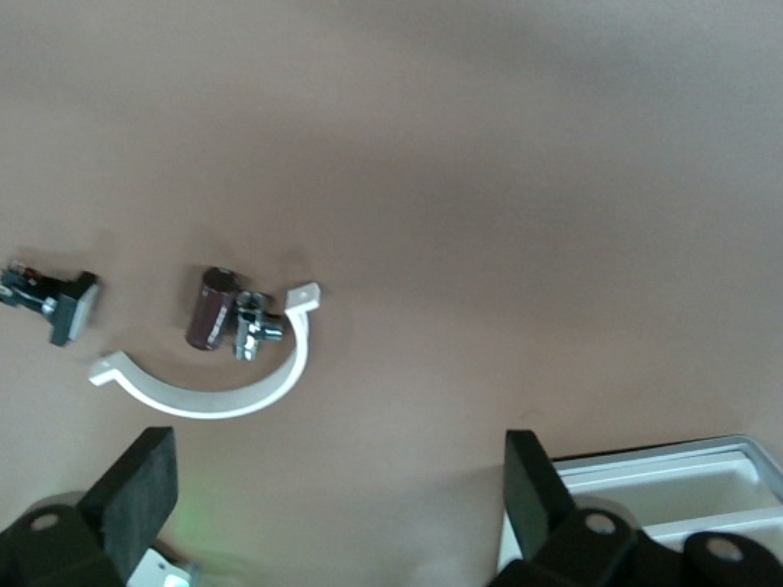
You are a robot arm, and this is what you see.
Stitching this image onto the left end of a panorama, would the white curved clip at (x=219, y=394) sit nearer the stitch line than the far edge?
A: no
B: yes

A

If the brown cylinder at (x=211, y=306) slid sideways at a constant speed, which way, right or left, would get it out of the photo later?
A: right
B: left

A

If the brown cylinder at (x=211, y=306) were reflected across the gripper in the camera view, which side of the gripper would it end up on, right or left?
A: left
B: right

B

